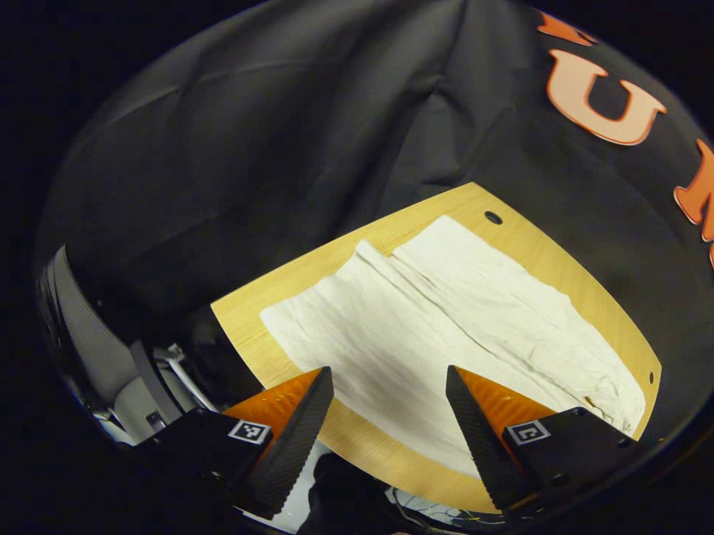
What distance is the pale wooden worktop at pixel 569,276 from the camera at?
43.1cm
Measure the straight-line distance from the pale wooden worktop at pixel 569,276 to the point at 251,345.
70.2cm
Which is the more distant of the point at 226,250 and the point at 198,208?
the point at 226,250
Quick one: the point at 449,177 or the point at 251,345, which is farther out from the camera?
the point at 449,177
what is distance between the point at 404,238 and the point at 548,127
48.9cm
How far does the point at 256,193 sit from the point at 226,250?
20.9cm
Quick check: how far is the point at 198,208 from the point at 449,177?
69.1cm
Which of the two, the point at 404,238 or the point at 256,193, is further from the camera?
the point at 256,193
